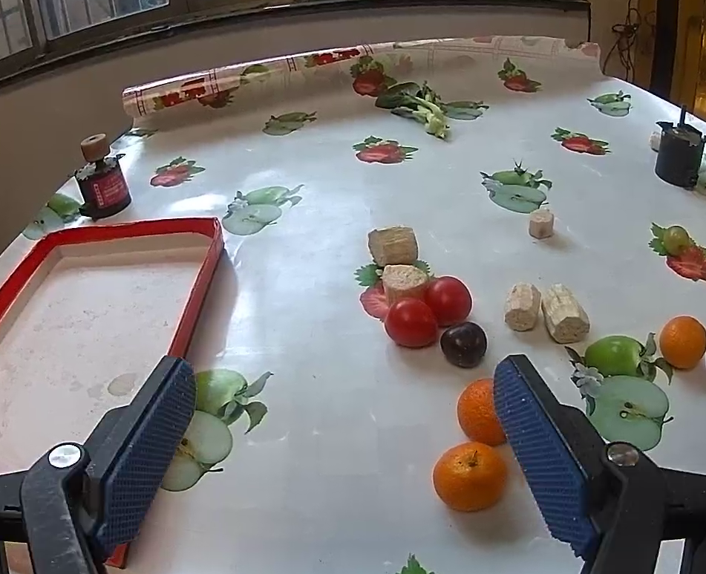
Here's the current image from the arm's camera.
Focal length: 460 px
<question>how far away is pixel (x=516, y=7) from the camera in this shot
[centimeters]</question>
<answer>About 125.2cm</answer>
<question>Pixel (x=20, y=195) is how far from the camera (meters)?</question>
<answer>About 1.589m</answer>
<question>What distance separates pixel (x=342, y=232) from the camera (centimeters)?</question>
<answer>About 41.3cm</answer>
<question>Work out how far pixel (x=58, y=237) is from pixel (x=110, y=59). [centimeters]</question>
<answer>About 127.8cm</answer>
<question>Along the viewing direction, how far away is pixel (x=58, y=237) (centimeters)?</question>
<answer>About 40.5cm</answer>
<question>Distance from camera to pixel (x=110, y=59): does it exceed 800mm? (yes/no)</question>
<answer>Yes</answer>
